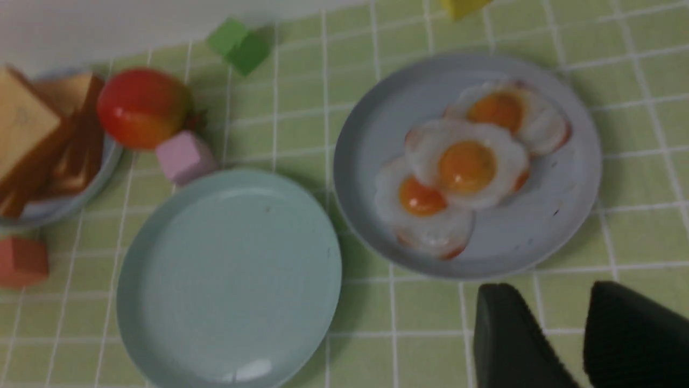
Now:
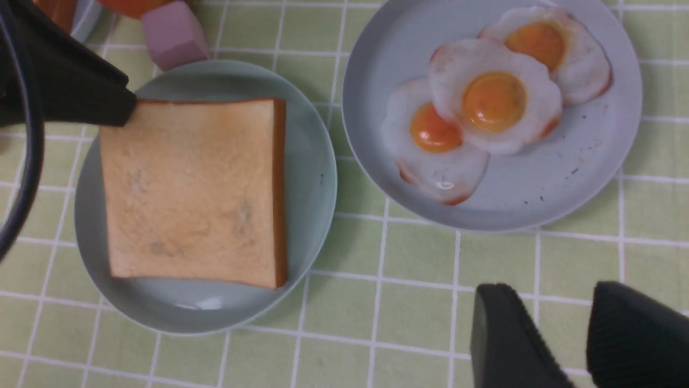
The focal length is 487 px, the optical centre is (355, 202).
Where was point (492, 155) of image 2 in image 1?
[476, 211]
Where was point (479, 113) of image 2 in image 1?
[456, 178]
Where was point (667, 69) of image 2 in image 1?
[619, 112]
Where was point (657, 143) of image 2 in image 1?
[624, 175]
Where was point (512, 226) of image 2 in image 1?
[507, 271]
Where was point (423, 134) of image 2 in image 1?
[412, 202]
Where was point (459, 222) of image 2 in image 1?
[459, 273]
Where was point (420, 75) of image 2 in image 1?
[401, 152]
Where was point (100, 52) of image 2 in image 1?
[124, 180]
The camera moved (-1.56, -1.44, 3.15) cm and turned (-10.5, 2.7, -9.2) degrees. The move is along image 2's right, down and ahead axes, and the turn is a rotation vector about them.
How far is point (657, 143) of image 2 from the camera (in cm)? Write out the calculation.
Same point in image 1: (624, 175)
Lens distortion: small
With the camera's turn undone = (624, 175) rotated by (10.5, -2.7, 9.2) degrees = (608, 128)
Disparity in x = 608 - 657 = -49 px
Pixels from centre = 608 - 355 = 253 px
Depth = (focal length × move right - pixels from centre × move ahead) / disparity = (487 × (-1.56) - 253 × 3.15) / (-49) = (-759.72 - 796.95) / (-49) = -1556.67 / (-49) = 31.8 cm
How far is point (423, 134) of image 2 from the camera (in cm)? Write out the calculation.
Same point in image 1: (412, 202)
Lens distortion: small
With the camera's turn undone = (412, 202) rotated by (10.5, -2.7, 9.2) degrees = (396, 120)
Disparity in x = 396 - 423 = -27 px
Pixels from centre = 396 - 355 = 41 px
Depth = (focal length × move right - pixels from centre × move ahead) / disparity = (487 × (-1.56) - 41 × 3.15) / (-27) = (-759.72 - 129.15) / (-27) = -888.87 / (-27) = 32.9 cm
